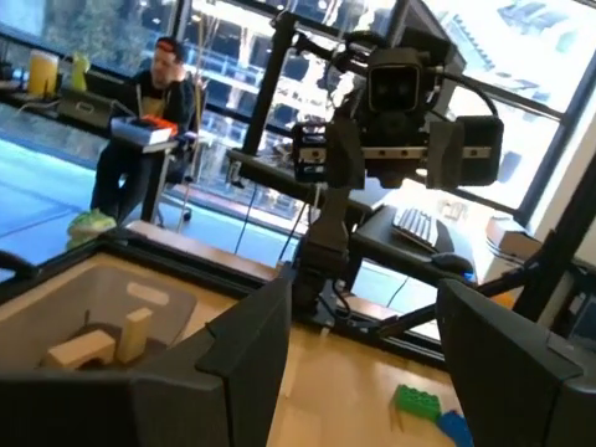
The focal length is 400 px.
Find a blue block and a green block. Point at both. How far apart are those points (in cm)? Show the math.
Blue block: at (453, 426), depth ≈ 56.8 cm
Green block: at (417, 402), depth ≈ 58.5 cm
Gap in the image plane ≈ 5.5 cm
Depth gap = 58.5 − 56.8 = 1.7 cm
Distance = √(gap in the image plane² + depth gap²) = √(5.5² + 1.7²) = 5.8 cm
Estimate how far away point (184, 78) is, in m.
2.329
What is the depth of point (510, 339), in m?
0.071
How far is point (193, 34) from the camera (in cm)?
324.9
